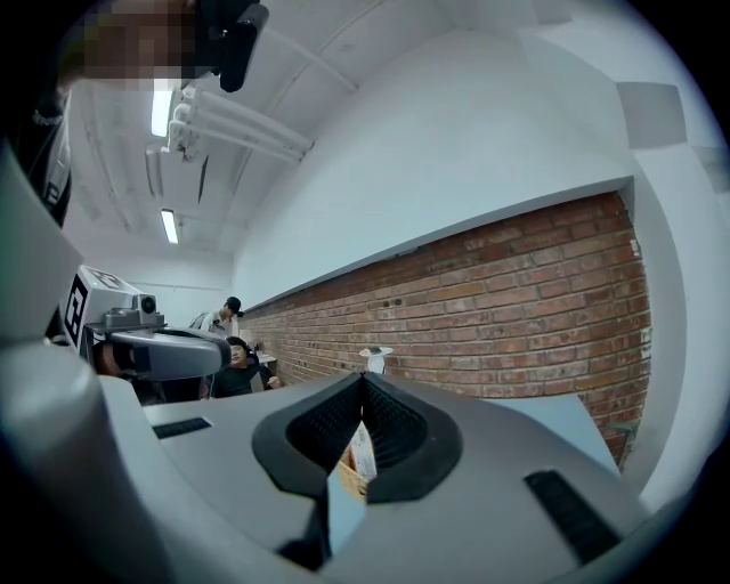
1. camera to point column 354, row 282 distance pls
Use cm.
About 103.8 centimeters.
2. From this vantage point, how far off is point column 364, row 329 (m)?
It's roughly 0.963 meters from the lens.
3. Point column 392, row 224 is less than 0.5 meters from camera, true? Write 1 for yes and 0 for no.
0
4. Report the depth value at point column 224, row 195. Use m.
2.158 meters or so.
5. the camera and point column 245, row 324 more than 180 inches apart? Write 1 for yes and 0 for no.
0
